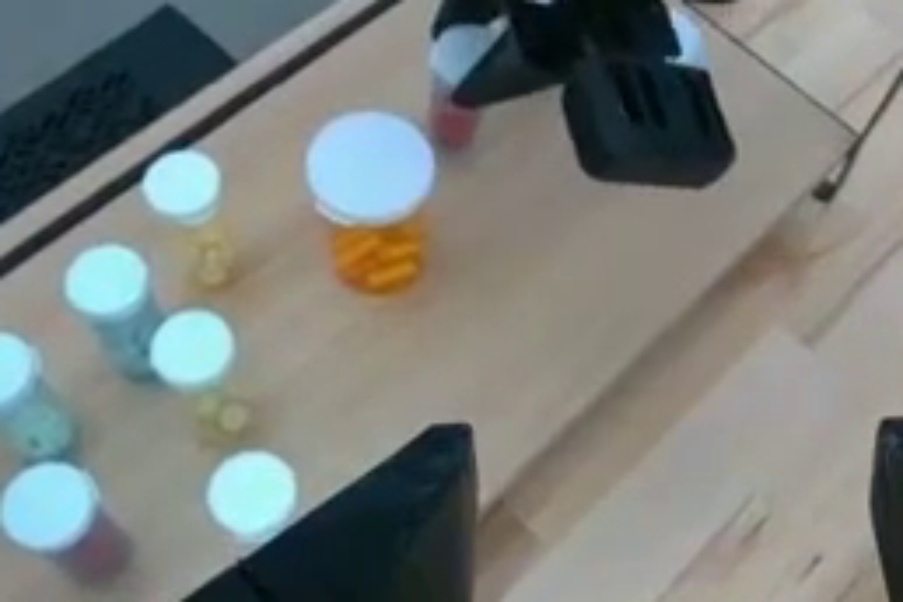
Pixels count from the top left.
### Hey, can you tell me if the white round cap at pixel (369,162) is wider than 1 inch? Answer yes or no.
yes

### Which direction, right or left, gets the yellow bottle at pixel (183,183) over to the white round cap at pixel (369,162)?
right

